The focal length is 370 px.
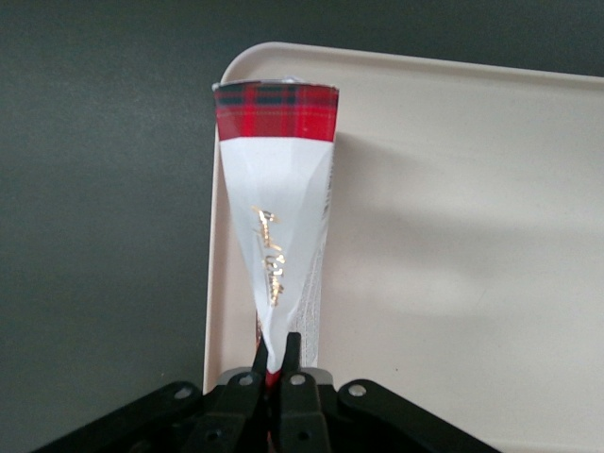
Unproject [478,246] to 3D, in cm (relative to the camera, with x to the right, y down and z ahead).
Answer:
(11.6, 1.0, 24.4)

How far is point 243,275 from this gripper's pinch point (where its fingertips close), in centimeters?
9.2

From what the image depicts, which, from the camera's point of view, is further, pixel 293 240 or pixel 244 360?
pixel 244 360

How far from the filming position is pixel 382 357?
0.844ft

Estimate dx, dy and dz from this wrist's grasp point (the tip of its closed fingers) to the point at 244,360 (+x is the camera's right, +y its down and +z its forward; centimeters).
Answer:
(-3.0, 3.8, 9.5)

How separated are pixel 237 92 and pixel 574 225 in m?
0.24

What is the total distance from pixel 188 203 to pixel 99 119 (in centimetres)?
7.6

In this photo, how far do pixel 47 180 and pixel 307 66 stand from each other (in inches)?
7.21

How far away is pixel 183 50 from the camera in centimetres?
22.3

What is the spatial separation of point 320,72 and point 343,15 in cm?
3.6

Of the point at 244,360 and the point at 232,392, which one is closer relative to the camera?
the point at 232,392

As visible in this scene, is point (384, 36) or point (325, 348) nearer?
point (384, 36)

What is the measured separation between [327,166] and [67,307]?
226 millimetres

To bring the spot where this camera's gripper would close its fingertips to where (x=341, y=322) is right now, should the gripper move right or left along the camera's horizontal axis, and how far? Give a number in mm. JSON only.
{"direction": "right", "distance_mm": 37}

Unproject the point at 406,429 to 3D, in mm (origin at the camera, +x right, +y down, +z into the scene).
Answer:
(25, 50, 91)

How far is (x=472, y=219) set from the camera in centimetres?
24.0

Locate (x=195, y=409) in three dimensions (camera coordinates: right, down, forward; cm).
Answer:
(-3.2, 5.2, 10.6)

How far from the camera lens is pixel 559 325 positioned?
0.834 ft

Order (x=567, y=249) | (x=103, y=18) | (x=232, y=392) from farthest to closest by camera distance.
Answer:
(x=567, y=249) → (x=103, y=18) → (x=232, y=392)

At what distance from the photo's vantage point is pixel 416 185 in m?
0.24

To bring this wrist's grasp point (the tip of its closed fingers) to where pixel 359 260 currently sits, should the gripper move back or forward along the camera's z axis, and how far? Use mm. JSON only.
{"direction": "forward", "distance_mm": 82}

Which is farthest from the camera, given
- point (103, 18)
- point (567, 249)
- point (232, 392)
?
point (567, 249)

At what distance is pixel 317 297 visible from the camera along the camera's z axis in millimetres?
246

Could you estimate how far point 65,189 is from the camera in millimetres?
239

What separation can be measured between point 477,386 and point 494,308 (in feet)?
0.20

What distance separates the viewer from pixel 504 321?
0.25m

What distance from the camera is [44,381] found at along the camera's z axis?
0.26 metres
